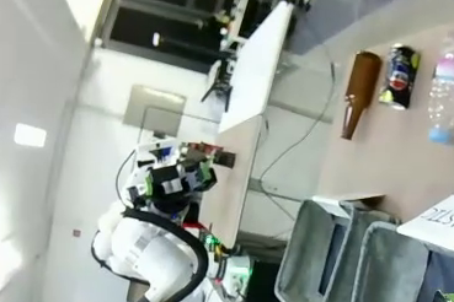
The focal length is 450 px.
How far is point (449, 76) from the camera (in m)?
0.619
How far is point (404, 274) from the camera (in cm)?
64.7
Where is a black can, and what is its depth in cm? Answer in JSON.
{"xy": [402, 60], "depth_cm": 76.2}
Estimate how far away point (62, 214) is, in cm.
505.0
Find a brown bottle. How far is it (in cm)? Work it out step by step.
Location: (367, 66)
Edge pixels: (348, 139), (370, 52)
Size in the image = sqrt((370 - 348)^2 + (139 - 52)^2) = 90 px
True size: about 19.4 cm
Distance from the camera = focal length * true size / size in the image = 450 * 19.4 / 90 = 97.0 cm
